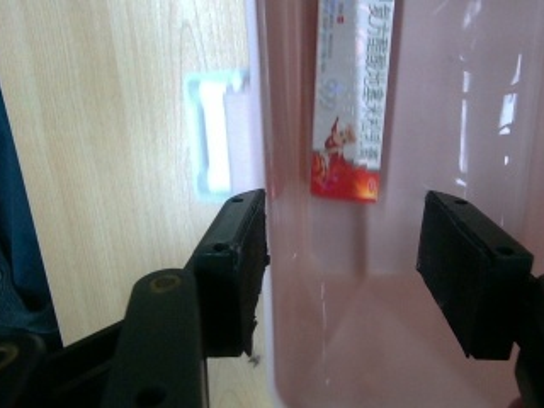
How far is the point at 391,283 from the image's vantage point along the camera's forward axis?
0.798 ft

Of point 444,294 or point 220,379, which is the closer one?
point 444,294

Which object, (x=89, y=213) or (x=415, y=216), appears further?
(x=89, y=213)

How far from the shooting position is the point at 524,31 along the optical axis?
0.653 ft

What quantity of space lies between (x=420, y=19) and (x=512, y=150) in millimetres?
98

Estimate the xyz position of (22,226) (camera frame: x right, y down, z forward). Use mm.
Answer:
(-187, 17, 297)

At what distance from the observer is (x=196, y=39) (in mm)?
226

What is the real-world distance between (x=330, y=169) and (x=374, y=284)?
8.8 cm

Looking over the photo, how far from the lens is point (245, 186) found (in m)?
0.247

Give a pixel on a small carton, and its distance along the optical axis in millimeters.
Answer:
(347, 102), 206 millimeters

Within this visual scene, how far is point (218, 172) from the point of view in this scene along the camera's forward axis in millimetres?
247

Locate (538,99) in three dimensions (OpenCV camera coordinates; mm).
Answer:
(160, -63, 207)

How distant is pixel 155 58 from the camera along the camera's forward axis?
0.233 meters

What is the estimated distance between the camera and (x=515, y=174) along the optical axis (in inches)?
8.60

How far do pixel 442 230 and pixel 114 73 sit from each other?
8.81 inches

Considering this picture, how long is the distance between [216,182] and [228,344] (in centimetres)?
17.9

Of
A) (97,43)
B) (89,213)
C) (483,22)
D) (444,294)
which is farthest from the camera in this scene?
(89,213)

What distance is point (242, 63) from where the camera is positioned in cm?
22.7
